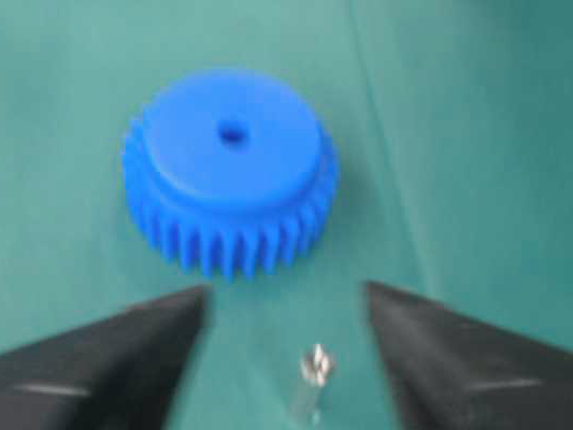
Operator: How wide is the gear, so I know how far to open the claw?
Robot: 3.4 in
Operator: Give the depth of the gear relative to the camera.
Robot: 10.5 in
